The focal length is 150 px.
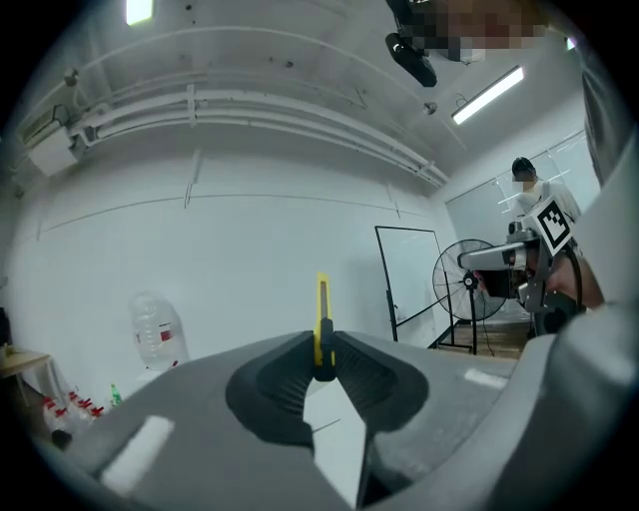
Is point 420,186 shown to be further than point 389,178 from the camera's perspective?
Yes

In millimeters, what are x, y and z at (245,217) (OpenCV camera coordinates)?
(-603, -321, 1105)

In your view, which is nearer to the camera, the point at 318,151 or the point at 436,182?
the point at 318,151

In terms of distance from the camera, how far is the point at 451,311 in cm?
115.7

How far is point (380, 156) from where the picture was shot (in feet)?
5.036

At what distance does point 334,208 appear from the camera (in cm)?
148.4

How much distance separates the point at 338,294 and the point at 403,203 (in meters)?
1.783

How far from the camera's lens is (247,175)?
1194mm

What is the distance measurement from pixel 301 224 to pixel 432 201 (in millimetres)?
2737

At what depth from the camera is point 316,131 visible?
1.185 metres

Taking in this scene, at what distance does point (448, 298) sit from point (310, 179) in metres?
1.840

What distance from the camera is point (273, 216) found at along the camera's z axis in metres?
1.201

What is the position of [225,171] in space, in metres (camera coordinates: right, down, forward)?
(-0.865, -0.780, 1.120)

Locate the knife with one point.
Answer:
(322, 317)

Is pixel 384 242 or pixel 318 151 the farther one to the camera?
pixel 318 151

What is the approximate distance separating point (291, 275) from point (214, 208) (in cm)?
82.3

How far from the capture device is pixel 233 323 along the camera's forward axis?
90.6 centimetres

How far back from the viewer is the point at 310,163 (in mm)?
1518
